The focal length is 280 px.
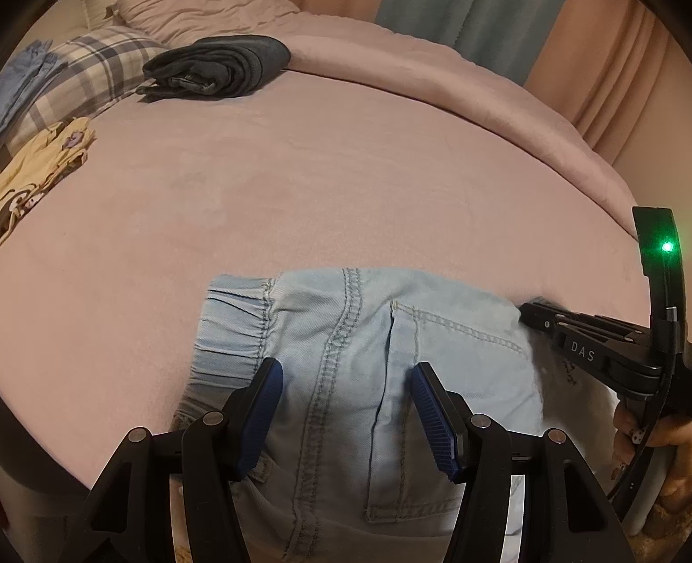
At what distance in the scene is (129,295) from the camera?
0.13 m

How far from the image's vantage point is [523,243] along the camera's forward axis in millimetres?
243

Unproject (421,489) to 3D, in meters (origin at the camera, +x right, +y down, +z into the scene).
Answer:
(0.032, 0.088, 0.091)

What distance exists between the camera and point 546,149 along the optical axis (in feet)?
1.50

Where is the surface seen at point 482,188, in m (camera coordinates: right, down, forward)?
(0.160, -0.112, 0.288)

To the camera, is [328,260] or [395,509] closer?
[395,509]

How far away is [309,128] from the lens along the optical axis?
0.28 meters

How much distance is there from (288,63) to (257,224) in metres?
0.47

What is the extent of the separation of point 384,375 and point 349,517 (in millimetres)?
65

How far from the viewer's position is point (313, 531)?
0.243 feet

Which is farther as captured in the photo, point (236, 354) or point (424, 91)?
point (424, 91)

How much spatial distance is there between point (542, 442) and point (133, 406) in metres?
0.17

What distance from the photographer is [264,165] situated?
0.22m

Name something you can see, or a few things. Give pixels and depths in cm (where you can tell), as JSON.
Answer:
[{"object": "pillow", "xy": [94, 73]}, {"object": "pink bed", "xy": [349, 166], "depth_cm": 24.5}]

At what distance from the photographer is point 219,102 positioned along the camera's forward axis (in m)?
0.31

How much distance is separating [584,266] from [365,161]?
0.30 meters

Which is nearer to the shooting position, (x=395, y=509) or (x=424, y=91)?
(x=395, y=509)

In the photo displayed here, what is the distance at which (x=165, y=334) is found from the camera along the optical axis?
0.12m
